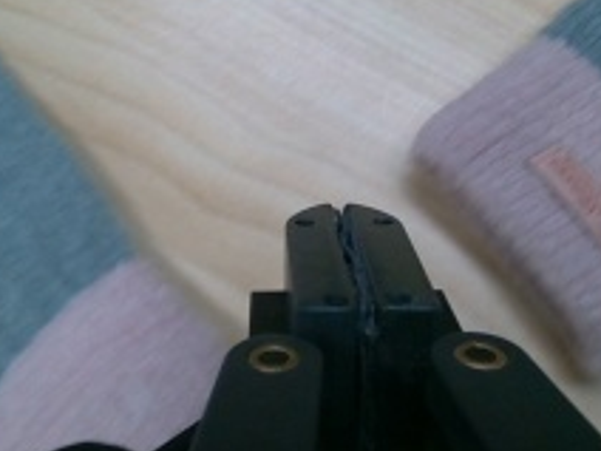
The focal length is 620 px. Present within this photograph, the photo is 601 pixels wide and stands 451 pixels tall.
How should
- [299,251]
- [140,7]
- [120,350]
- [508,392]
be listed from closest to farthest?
[508,392] < [299,251] < [120,350] < [140,7]

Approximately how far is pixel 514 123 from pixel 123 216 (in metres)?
0.118

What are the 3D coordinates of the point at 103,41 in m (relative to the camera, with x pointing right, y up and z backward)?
(-0.065, 0.060, -0.198)

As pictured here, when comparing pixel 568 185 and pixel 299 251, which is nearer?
pixel 299 251

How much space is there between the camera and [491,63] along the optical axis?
0.185 meters

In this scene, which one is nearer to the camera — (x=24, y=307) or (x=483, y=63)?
(x=24, y=307)

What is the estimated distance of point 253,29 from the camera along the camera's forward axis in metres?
0.195

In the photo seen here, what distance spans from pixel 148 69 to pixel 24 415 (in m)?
0.108

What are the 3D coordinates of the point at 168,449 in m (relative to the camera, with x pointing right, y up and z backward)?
(-0.014, -0.024, -0.066)

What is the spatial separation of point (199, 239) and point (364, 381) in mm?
107

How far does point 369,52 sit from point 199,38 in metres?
0.054

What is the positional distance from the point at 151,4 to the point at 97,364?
0.383ft

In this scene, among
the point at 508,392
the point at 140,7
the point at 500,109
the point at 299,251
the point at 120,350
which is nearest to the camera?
the point at 508,392

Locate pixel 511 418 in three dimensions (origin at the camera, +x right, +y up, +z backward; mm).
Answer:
(21, -19, -61)

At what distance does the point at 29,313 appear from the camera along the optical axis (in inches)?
6.48

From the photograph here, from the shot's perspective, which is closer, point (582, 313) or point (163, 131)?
point (582, 313)

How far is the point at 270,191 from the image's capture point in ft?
0.593

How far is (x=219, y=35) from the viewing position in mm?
195

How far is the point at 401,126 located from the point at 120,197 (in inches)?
3.41

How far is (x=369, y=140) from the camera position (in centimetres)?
18.2

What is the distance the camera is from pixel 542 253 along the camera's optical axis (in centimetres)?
16.7

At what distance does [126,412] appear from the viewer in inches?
6.15

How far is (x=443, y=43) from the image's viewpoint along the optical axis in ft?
0.617
